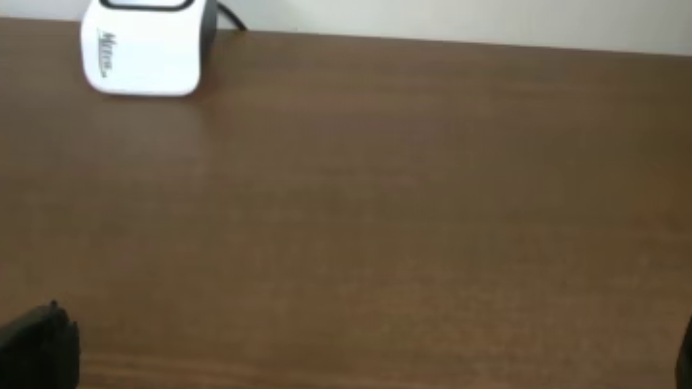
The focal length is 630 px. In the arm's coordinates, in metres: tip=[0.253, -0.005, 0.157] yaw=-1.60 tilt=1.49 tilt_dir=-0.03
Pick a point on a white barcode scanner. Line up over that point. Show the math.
White barcode scanner: pixel (151, 20)
Going straight down, the gripper lands: below the image
Error right in the image: about -0.168 m
Error up in the image: about 0.382 m
Image right, in the arm's axes = (cos(yaw), sin(yaw)) = (cos(-1.60), sin(-1.60)) = (-0.029, -1.000)
Image up, in the arm's axes = (-sin(yaw), cos(yaw)) = (1.000, -0.029)
Move = error right * image right + error up * image up = -0.168 * (-0.029, -1.000) + 0.382 * (1.000, -0.029) = (0.387, 0.157) m
New position = tip + move = (0.253, -0.005) + (0.387, 0.157) = (0.640, 0.152) m
Length of the move = sqrt(0.387^2 + 0.157^2) = 0.418 m
Lined up already (within 0.02 m)? 0.418 >= 0.02, so no
